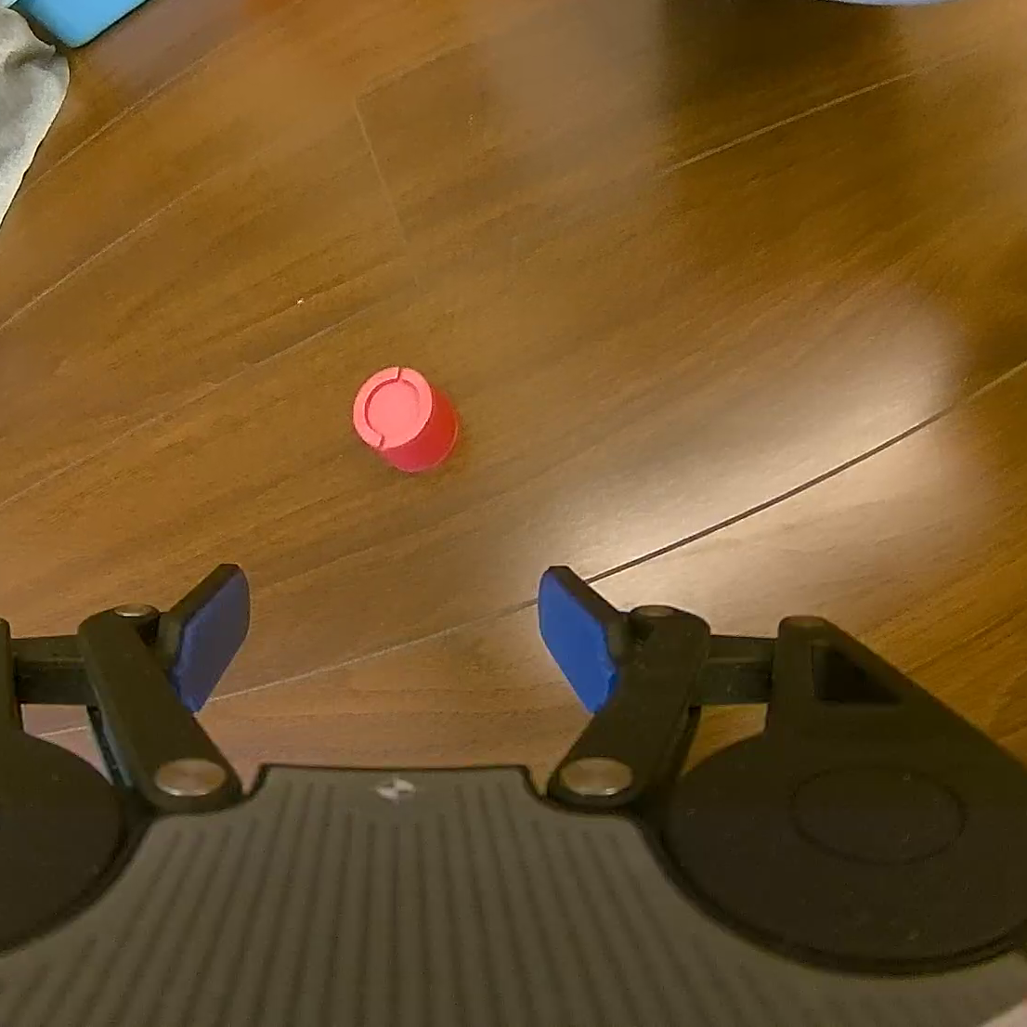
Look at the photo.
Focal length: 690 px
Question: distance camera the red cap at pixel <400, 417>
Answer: 0.240 metres

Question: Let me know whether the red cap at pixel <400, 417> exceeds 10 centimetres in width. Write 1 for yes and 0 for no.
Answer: 0

